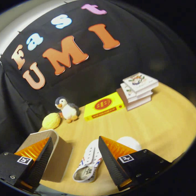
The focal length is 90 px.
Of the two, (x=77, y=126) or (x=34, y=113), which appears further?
(x=34, y=113)

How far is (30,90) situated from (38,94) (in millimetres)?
131

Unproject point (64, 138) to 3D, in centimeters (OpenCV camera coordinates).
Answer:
(-19.1, 28.5, 47.0)

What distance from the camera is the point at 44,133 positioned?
317mm

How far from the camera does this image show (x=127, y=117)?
0.446 meters

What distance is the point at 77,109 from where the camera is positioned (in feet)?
2.169

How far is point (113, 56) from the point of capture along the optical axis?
68.7cm

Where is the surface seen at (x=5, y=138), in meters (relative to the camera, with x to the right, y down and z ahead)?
(-0.984, 0.530, 0.484)

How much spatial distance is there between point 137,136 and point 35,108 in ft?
3.894

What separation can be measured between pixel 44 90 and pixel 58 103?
421mm

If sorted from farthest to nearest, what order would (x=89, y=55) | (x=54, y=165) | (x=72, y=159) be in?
1. (x=89, y=55)
2. (x=72, y=159)
3. (x=54, y=165)

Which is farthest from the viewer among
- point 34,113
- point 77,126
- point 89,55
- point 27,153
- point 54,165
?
point 34,113

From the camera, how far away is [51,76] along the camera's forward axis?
2.569ft

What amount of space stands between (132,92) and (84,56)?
50.0cm

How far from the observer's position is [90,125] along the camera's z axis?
0.504 m

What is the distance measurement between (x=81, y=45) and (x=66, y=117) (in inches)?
27.68

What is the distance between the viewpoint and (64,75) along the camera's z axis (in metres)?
0.776

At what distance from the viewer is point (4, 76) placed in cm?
72.5

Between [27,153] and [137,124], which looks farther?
[137,124]

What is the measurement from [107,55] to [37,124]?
1.258 meters

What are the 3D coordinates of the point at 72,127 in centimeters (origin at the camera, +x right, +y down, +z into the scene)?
(-16.2, 22.8, 55.8)

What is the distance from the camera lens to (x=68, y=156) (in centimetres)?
30.7

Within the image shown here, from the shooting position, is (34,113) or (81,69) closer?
(81,69)
